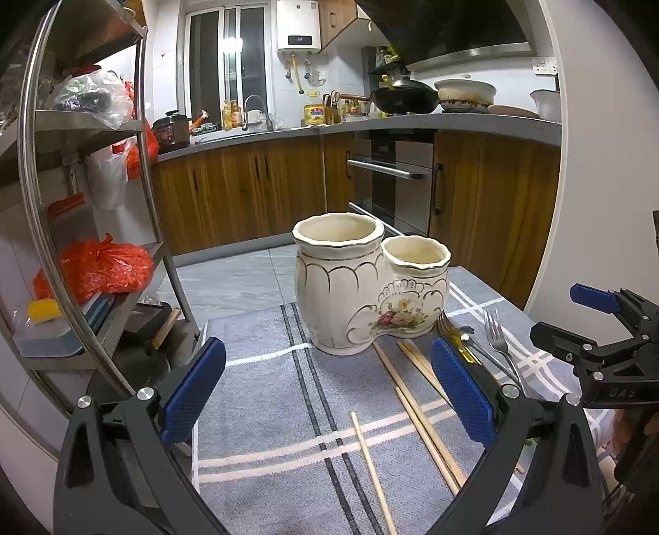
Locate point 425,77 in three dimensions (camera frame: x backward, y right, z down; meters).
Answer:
(-1.131, 0.608, -1.183)

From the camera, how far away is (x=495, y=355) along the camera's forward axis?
0.236 meters

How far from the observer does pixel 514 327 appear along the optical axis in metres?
0.267

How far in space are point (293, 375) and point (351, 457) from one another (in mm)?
106

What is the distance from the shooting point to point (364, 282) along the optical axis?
0.218 m

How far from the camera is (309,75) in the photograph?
167.7 centimetres

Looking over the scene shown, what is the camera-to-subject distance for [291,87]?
67.36 inches

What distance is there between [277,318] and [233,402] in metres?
0.133

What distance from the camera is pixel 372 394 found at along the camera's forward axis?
220mm

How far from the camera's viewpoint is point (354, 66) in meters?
1.537

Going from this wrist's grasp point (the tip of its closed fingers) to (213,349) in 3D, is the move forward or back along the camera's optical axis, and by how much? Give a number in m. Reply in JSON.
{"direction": "back", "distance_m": 0.035}

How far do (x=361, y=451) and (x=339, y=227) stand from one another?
21.8 cm

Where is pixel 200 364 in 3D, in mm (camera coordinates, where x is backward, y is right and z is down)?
(-84, -48, 36)

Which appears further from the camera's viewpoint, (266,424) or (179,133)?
(179,133)

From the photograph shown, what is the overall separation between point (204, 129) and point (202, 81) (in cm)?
49.6

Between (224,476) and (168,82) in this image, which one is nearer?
(224,476)

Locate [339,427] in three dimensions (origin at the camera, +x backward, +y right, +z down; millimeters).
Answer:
(-190, 12, 137)

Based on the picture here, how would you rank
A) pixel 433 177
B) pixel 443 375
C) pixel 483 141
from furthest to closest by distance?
1. pixel 433 177
2. pixel 483 141
3. pixel 443 375

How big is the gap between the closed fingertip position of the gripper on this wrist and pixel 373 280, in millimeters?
104

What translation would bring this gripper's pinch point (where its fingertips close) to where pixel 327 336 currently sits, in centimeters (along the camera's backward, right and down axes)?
(-11.9, 0.1, 3.2)

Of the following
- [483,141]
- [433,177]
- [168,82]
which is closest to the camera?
[483,141]

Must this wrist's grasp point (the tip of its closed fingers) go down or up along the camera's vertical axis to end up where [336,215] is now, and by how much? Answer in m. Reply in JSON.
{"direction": "up", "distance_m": 0.092}

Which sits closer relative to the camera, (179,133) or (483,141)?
(483,141)

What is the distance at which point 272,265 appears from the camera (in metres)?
1.551

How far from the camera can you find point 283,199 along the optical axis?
5.300 feet

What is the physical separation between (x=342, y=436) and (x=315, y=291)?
13.2 centimetres

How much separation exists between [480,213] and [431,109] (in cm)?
78.8
